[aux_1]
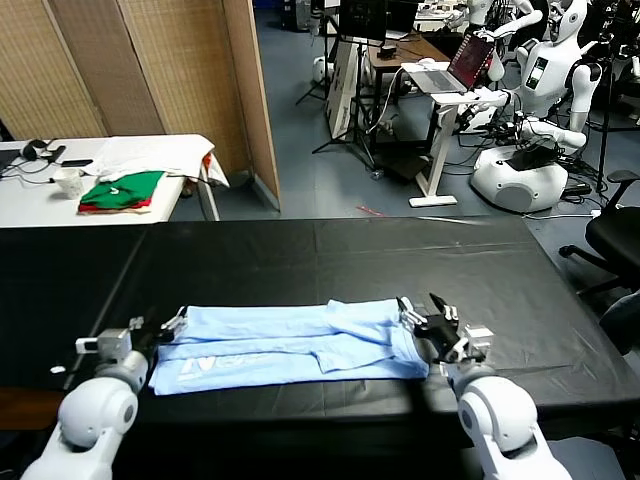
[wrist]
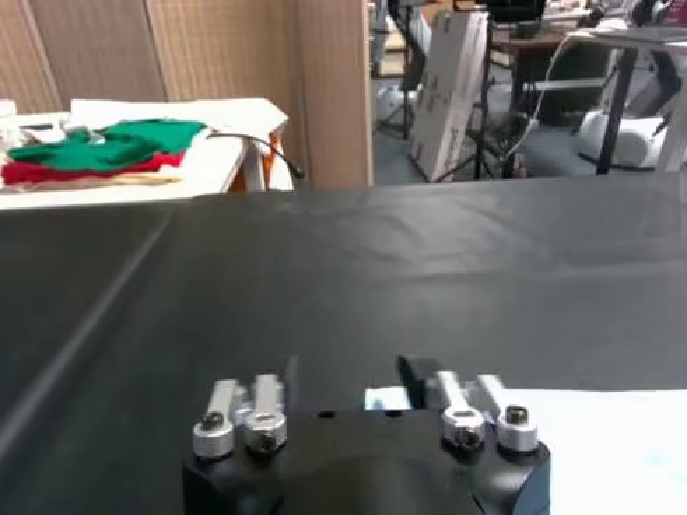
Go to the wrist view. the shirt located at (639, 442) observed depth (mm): 223
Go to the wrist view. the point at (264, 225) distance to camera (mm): 455
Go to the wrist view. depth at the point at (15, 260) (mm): 419
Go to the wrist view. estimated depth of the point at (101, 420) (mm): 256
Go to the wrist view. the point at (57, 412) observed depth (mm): 262
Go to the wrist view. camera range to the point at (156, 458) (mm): 233
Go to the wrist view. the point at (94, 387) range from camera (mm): 278
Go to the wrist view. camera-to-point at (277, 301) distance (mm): 346
